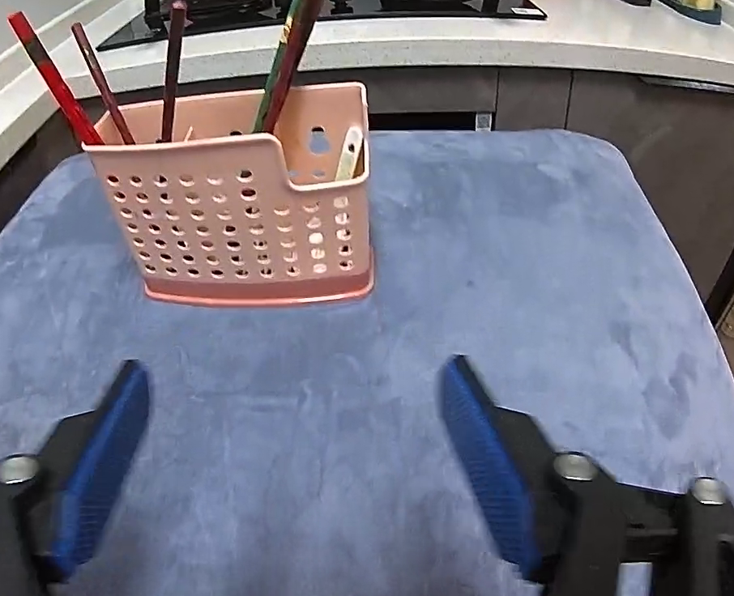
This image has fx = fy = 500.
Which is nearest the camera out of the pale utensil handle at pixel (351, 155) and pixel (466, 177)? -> the pale utensil handle at pixel (351, 155)
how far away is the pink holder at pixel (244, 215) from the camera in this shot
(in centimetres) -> 31.4 cm
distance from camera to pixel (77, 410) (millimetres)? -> 310 mm
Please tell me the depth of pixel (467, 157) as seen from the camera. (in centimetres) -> 49.9 cm
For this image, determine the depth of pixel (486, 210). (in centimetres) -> 44.2 cm
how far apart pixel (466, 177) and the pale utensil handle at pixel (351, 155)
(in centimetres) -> 17.5 cm
